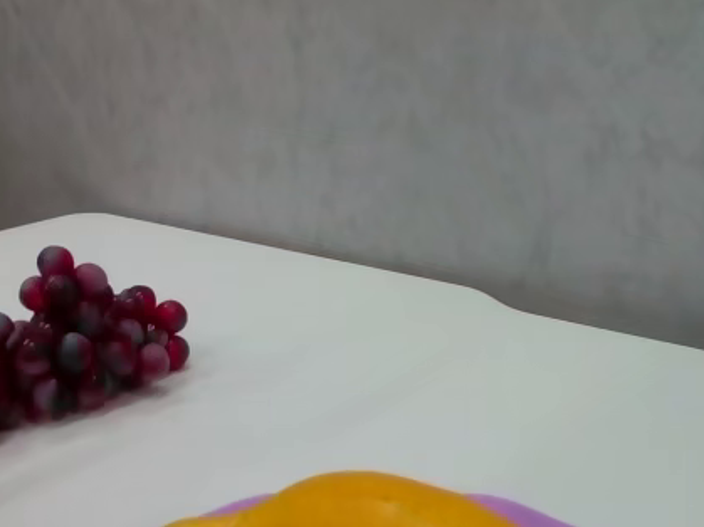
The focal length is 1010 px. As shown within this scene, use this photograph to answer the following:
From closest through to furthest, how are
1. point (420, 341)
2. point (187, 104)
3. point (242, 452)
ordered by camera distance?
point (242, 452), point (420, 341), point (187, 104)

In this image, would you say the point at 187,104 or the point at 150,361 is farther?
the point at 187,104

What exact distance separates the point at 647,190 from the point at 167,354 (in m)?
0.304

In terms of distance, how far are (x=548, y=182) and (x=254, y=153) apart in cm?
24.8

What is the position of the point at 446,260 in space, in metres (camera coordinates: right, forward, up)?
(0.066, 0.716, 0.002)

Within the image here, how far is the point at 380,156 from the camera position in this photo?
726 millimetres

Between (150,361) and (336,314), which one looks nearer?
(150,361)

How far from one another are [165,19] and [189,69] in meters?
0.043

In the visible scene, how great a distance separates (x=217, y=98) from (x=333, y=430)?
15.67 inches

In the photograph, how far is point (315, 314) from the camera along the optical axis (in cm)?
63.8

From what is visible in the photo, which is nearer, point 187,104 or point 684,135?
point 684,135

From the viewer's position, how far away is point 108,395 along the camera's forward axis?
501 millimetres

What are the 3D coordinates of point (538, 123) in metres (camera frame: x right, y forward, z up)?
(0.118, 0.649, 0.088)

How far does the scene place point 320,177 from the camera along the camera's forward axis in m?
0.763

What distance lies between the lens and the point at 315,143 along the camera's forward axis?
0.757m

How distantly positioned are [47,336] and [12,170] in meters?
0.542

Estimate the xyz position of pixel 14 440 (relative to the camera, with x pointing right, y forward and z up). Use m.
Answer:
(-0.154, 0.465, -0.081)

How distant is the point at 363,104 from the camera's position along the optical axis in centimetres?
72.3

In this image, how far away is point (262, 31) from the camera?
75.9 centimetres

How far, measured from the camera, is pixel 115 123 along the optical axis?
880 mm

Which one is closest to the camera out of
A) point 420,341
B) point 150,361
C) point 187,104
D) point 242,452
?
point 242,452

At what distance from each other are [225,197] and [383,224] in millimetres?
153

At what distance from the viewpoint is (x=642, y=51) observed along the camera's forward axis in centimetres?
60.1
